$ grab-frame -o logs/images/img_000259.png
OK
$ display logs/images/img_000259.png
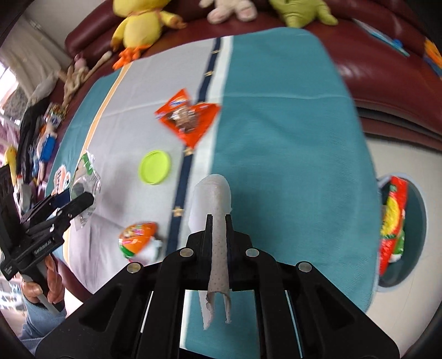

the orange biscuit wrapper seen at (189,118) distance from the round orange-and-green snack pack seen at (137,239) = 6.9 inches.
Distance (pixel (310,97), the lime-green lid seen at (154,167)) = 10.5 inches.
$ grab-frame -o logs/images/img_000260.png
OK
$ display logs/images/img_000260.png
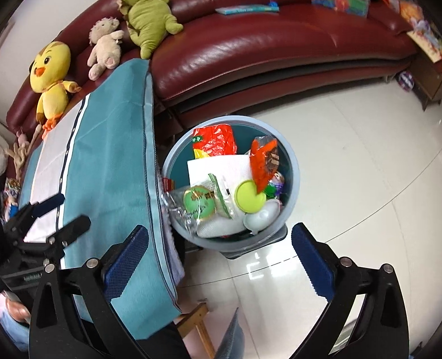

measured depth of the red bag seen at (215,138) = 12.0 inches.
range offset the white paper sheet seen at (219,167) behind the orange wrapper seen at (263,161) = 1.7 inches.
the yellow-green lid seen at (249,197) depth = 11.5 inches.
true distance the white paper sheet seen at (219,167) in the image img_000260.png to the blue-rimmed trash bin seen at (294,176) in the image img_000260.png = 4.7 inches.
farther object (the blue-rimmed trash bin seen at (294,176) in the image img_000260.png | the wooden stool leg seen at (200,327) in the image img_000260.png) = The wooden stool leg.
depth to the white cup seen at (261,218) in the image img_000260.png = 11.0 inches.
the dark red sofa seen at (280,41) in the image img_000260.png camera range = 17.4 inches.
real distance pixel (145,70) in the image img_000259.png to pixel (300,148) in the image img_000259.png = 17.6 inches.
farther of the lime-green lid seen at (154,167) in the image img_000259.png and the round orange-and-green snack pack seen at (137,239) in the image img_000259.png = The lime-green lid.
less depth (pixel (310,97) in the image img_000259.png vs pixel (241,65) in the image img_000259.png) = Pixel (310,97) in the image img_000259.png.
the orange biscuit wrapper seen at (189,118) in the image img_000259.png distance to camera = 8.8 inches.
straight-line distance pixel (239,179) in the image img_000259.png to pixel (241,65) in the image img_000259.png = 9.2 inches.
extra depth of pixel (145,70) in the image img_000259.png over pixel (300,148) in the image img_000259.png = 7.0 inches.
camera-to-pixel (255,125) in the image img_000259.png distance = 9.0 inches.
